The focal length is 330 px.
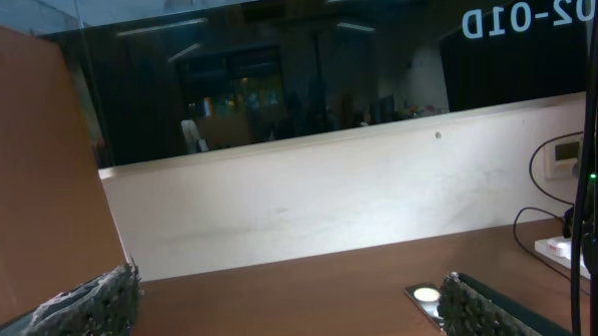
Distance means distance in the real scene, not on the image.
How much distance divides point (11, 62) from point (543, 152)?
150.3 cm

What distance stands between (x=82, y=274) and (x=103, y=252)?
108 mm

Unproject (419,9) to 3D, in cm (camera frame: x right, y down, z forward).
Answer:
(37.6, -49.3, 101.7)

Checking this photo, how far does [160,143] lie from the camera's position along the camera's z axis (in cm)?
103.3

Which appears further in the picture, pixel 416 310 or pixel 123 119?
pixel 123 119

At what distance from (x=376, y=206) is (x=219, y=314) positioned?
56.6 cm

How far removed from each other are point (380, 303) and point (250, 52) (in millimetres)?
797

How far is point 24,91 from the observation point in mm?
773

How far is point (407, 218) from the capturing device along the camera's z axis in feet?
3.469

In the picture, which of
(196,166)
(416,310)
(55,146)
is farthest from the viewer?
(196,166)

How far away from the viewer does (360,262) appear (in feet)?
3.177

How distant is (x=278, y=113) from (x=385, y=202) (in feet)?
1.457

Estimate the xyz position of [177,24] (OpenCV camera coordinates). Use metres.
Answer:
(-0.372, -0.438, 0.994)

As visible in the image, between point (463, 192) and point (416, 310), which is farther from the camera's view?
point (463, 192)

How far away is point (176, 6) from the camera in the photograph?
987mm

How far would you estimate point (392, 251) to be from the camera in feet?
3.297

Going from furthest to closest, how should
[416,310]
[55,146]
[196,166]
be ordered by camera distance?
[196,166] > [55,146] > [416,310]

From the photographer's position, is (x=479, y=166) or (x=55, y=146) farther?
(x=479, y=166)

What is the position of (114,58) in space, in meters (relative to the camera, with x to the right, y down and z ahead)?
(-0.568, -0.337, 1.000)

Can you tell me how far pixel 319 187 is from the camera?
103.0 centimetres

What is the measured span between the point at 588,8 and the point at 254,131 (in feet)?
3.669

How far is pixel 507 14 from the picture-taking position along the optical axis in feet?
3.364

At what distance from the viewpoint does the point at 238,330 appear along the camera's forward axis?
0.729 meters
